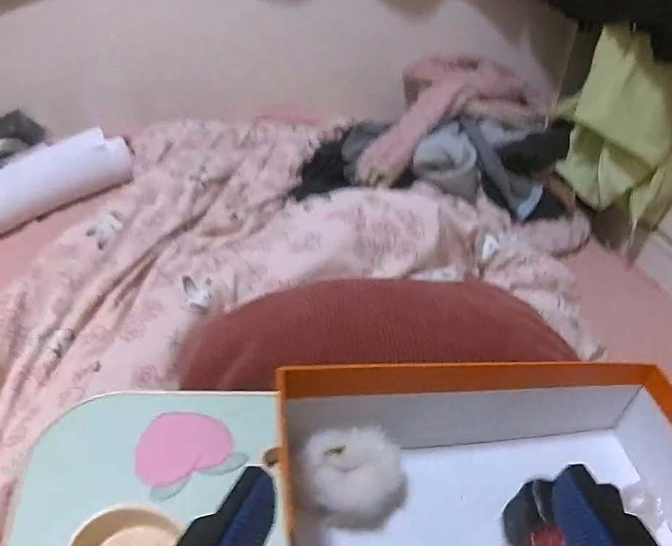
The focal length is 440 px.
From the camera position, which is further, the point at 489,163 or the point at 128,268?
the point at 489,163

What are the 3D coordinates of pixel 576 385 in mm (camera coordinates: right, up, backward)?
(142, -64, -228)

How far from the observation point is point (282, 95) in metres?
1.212

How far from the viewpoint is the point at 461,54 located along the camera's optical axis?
1.127 metres

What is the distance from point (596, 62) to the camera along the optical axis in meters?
0.859

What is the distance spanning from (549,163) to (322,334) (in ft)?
2.544

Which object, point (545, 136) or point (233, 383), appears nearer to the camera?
point (233, 383)

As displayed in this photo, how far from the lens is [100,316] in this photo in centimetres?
54.3

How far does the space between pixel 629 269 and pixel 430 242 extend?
68.2cm

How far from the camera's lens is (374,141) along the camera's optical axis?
0.994 meters

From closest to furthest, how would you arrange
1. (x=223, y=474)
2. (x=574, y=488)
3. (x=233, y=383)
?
(x=574, y=488) < (x=223, y=474) < (x=233, y=383)

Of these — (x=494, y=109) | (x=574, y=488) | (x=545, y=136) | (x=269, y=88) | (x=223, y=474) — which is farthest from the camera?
(x=269, y=88)

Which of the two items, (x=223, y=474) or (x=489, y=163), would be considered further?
(x=489, y=163)

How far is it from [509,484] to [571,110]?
1.022 meters

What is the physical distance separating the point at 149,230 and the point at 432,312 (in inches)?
20.82

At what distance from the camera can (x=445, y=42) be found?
46.21 inches

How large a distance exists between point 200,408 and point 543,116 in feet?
3.765

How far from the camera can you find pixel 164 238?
686 mm

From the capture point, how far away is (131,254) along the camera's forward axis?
2.070ft

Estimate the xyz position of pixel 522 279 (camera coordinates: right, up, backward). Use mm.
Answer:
(254, -4, -570)

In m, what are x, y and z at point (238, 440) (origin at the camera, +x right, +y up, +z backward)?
(-0.058, -0.092, -0.235)

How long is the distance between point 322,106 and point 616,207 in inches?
33.59

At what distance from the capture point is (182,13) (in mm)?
1034
